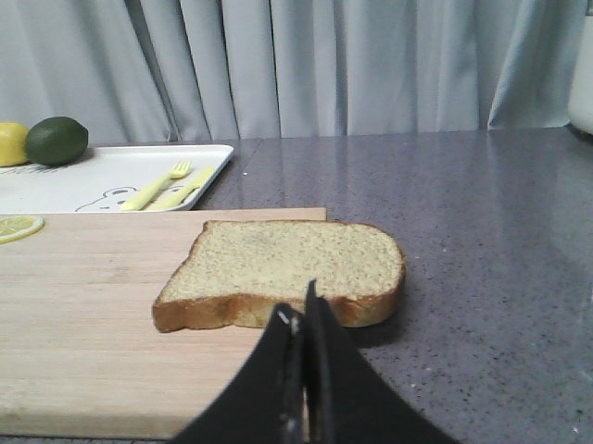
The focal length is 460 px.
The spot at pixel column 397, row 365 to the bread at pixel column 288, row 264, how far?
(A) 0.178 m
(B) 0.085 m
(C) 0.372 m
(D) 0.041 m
B
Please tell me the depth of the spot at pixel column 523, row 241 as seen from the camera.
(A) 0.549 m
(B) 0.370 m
B
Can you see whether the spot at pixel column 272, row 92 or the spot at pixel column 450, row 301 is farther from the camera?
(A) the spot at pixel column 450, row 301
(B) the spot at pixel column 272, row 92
B
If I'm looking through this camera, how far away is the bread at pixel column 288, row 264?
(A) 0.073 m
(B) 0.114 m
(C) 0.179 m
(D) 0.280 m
D
